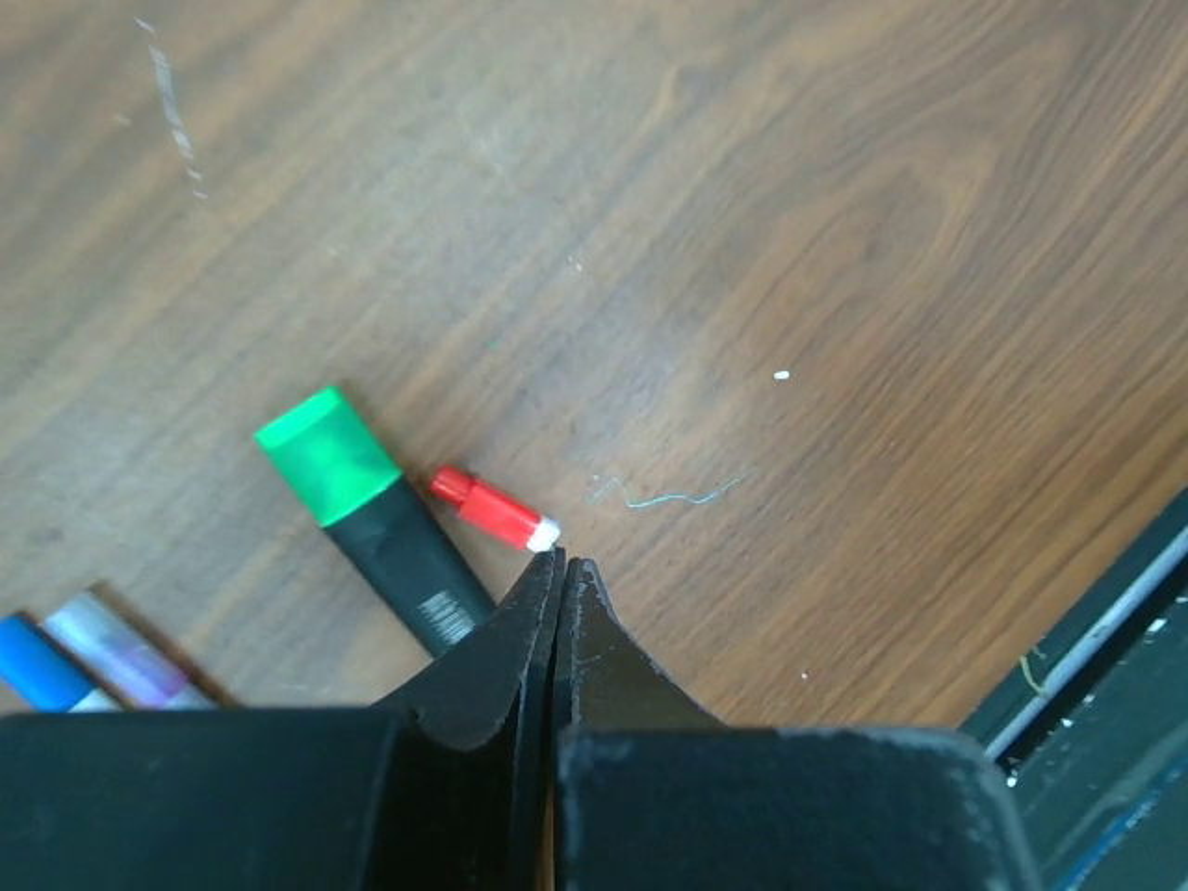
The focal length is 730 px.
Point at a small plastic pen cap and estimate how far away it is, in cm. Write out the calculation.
Location: (320, 444)
Edges: (293, 409), (364, 504)
Apparent span = sqrt((364 - 293)^2 + (504 - 409)^2) = 119 px
Physical span: about 3.2 cm
Distance from the camera = focal length * physical span / apparent span = 730 * 3.2 / 119 = 19.6 cm
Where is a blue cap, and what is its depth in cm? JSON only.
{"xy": [34, 669], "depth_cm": 19.6}
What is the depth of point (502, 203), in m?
0.21
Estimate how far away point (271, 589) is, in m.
0.22
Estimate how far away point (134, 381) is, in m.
0.20
